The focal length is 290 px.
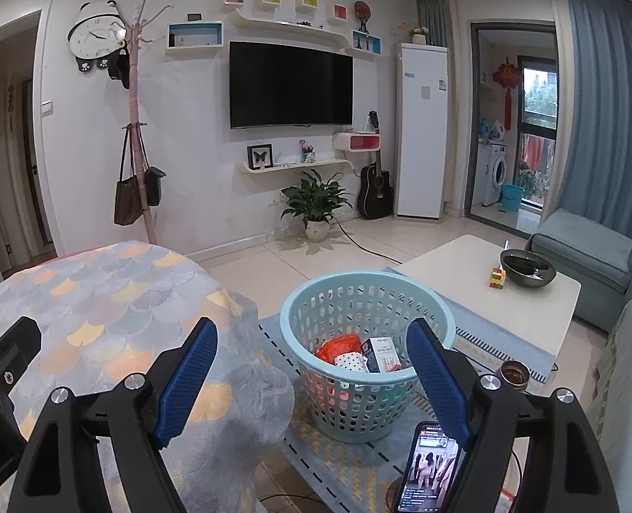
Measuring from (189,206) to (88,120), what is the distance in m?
0.914

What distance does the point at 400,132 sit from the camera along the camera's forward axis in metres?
2.345

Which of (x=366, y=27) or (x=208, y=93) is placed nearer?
(x=208, y=93)

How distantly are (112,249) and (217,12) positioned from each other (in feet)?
6.063

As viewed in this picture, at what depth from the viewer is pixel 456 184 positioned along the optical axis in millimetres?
2625

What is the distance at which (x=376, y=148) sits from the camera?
2358 millimetres

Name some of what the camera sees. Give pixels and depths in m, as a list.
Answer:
- orange wrapper (338,349): 0.502 m
- small white carton (381,354): 0.487 m
- phone (427,469): 0.303 m

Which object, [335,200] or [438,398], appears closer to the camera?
[438,398]

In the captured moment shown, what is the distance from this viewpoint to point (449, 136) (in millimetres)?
2357

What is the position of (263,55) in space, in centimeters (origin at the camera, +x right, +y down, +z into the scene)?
(-35.6, -134.6, 158.6)

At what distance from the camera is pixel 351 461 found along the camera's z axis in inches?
16.30

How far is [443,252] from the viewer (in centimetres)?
114.9

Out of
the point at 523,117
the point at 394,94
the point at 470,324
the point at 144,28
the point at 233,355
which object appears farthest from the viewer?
the point at 523,117

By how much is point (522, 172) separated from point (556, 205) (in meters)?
1.714

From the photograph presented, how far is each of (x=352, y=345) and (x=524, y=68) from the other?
423.0 centimetres

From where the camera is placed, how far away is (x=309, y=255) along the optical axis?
201.2cm

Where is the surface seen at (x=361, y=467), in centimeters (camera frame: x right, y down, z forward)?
(8.0, 36.8, 40.4)

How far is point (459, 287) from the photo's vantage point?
0.909 m
